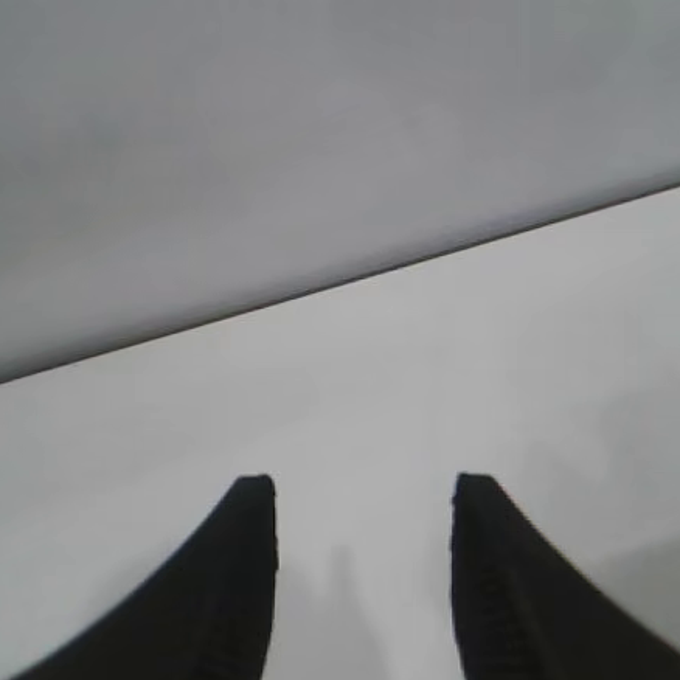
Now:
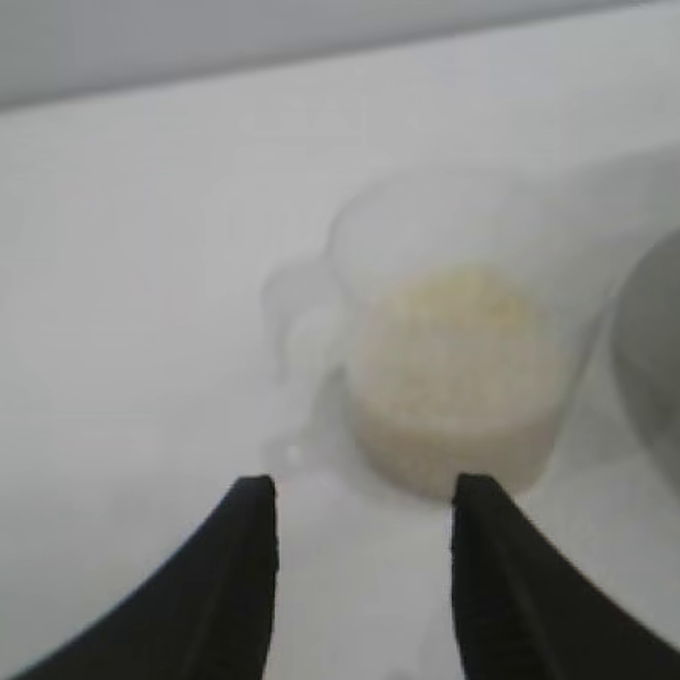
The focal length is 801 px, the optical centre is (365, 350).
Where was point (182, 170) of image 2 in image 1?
hidden
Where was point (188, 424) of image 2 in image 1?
out of view
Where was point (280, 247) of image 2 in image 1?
out of view
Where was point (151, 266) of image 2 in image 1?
out of view
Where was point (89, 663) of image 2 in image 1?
on the gripper
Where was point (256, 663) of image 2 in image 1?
on the gripper
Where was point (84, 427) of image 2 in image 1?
out of view
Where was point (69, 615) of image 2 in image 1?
out of view
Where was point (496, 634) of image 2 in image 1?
on the gripper
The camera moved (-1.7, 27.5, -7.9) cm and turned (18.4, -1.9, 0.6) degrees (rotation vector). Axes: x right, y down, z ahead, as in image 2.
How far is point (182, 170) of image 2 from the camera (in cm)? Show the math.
In image 1: hidden, so can't triangulate
Estimated depth ≈ 32.6 cm
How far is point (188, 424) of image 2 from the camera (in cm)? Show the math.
In image 1: out of view, so can't triangulate
Estimated depth ≈ 23.5 cm
